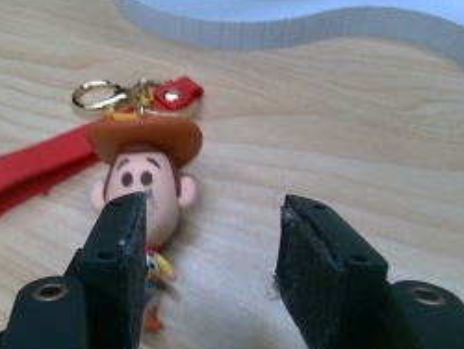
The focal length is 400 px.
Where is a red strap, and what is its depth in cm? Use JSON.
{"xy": [19, 175], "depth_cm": 15.2}
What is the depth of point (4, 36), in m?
0.227
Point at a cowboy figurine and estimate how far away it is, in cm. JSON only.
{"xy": [147, 145], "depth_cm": 13.7}
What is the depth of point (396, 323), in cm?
6.6
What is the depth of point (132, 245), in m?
0.084
